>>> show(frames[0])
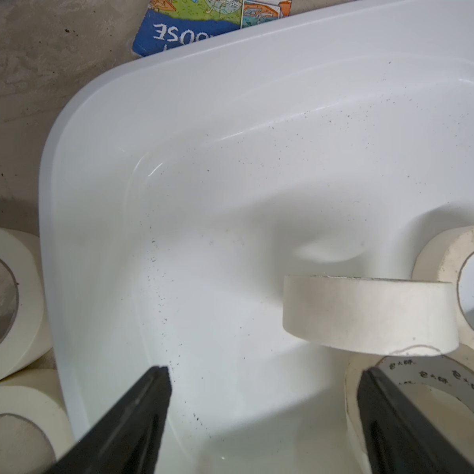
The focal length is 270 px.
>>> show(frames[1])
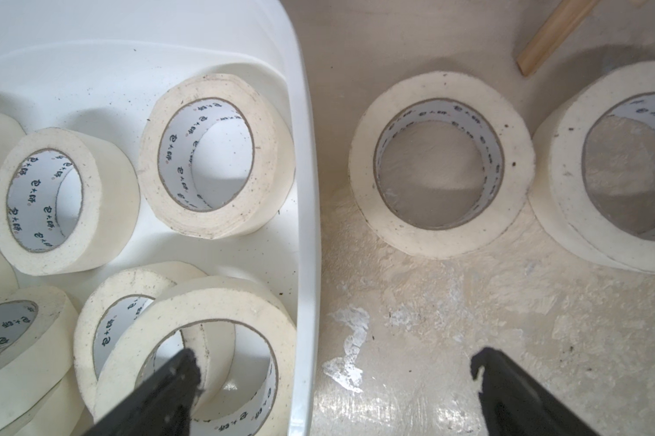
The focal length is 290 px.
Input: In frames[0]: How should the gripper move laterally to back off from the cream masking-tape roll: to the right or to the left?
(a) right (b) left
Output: b
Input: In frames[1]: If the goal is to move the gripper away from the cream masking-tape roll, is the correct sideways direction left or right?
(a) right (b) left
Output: a
